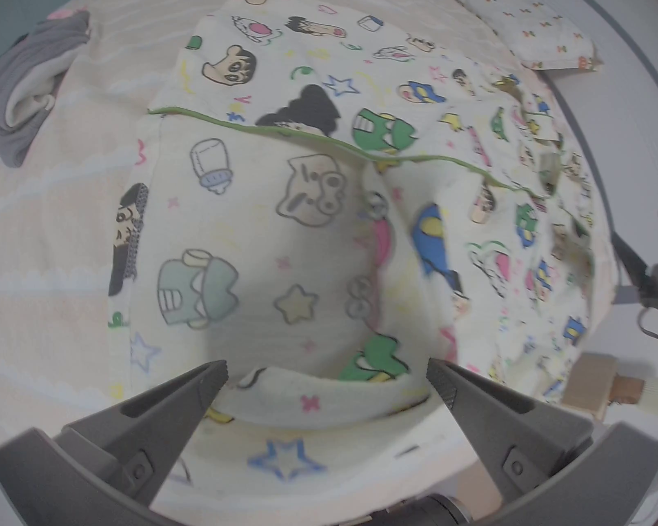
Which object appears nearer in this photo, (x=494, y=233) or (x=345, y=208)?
(x=345, y=208)

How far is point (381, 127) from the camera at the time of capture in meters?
0.129

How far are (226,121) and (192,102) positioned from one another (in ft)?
0.094

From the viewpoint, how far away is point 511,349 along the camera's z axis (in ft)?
0.477

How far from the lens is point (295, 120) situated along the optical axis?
0.372 feet

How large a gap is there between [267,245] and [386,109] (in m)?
0.132

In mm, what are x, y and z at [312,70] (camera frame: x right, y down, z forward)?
(-12, -144, 123)

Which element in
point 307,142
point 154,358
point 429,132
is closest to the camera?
point 154,358

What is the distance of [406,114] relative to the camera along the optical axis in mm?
136

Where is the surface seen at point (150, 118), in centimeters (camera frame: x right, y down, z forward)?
(-10.8, -8.7, 8.7)

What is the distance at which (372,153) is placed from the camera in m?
0.123

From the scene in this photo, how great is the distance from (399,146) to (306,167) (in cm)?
6.8

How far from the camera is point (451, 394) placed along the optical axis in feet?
0.237

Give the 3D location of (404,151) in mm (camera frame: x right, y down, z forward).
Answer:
(51, -75, 128)

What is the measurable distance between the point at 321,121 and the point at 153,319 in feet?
0.485

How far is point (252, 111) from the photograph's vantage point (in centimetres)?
10.9

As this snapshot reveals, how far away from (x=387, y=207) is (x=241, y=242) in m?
0.079

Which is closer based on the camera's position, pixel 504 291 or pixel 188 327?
pixel 188 327

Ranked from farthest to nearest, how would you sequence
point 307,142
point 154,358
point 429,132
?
point 429,132, point 307,142, point 154,358

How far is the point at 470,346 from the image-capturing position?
12.8 centimetres

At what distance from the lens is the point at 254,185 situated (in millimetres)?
104

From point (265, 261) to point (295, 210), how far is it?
0.101ft

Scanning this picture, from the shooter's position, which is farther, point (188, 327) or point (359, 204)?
point (359, 204)
